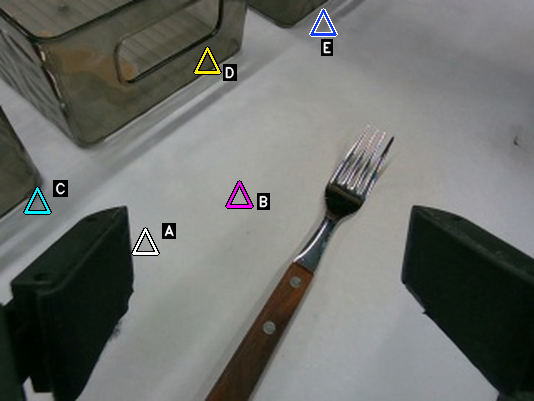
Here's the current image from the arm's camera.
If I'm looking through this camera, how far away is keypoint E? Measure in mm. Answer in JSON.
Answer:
{"result_mm": 320}
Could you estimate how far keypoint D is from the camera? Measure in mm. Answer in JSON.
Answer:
{"result_mm": 252}
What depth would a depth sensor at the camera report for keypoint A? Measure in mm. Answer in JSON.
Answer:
{"result_mm": 190}
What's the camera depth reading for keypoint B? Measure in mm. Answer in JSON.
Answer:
{"result_mm": 215}
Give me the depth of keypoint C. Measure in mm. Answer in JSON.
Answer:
{"result_mm": 190}
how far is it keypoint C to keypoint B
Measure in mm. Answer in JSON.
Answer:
{"result_mm": 114}
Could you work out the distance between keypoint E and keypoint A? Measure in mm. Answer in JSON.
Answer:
{"result_mm": 248}
